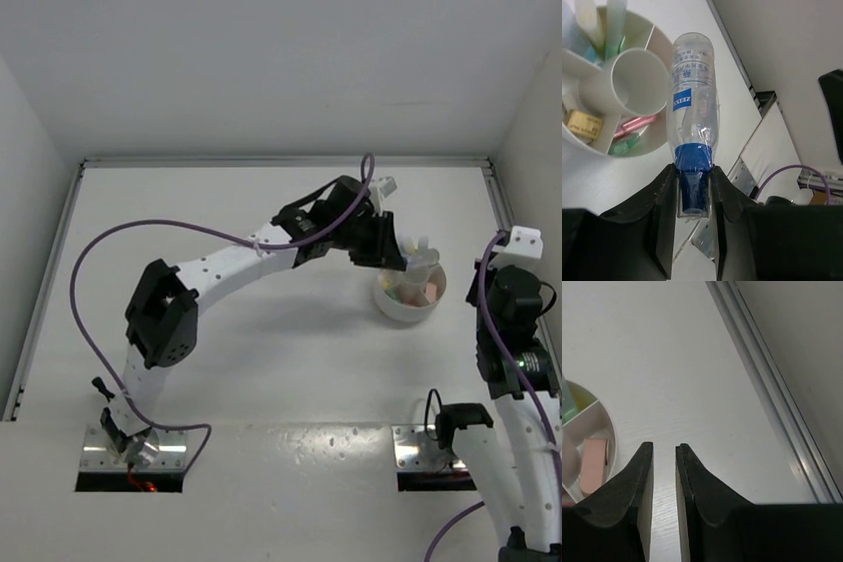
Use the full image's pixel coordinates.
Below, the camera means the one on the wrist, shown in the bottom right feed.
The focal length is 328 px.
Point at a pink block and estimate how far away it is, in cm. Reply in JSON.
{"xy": [594, 461], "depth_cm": 31.9}
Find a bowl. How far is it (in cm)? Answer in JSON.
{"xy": [606, 439], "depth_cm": 33.7}
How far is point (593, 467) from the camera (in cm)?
31.5
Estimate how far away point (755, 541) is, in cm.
3.3
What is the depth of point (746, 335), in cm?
49.3
